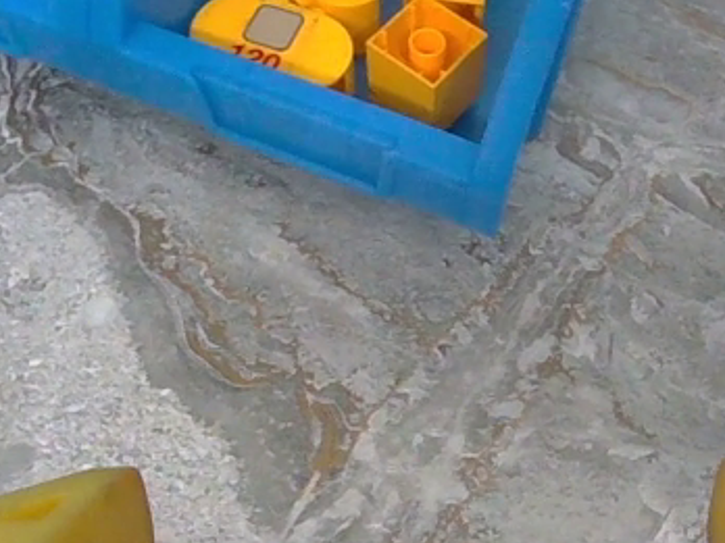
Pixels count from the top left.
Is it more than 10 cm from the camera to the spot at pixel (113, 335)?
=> yes
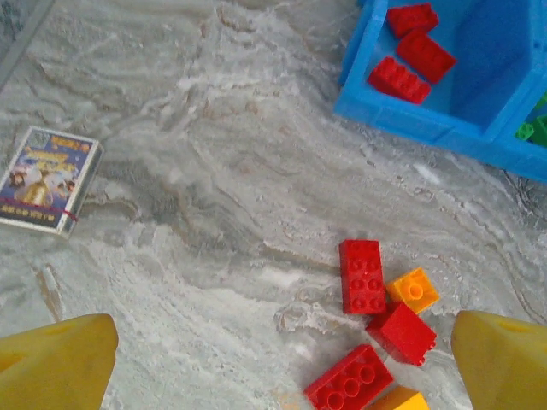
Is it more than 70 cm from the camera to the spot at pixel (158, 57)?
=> no
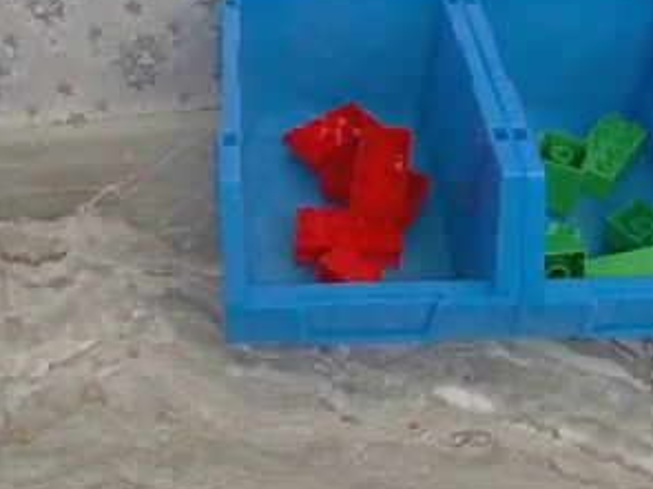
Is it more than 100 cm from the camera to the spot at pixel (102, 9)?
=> no
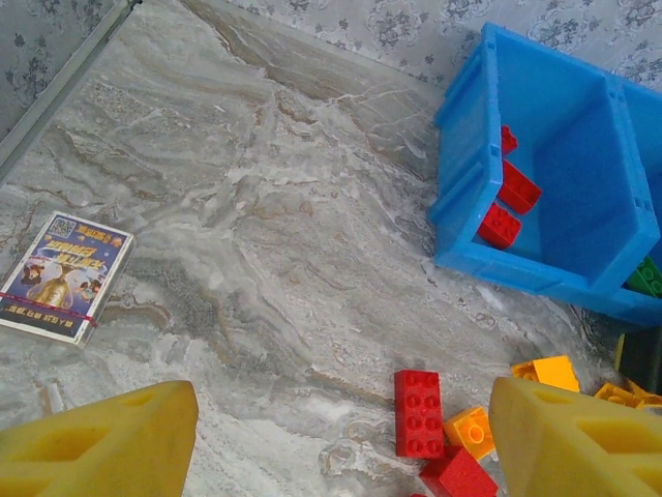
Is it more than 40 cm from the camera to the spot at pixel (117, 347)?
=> no
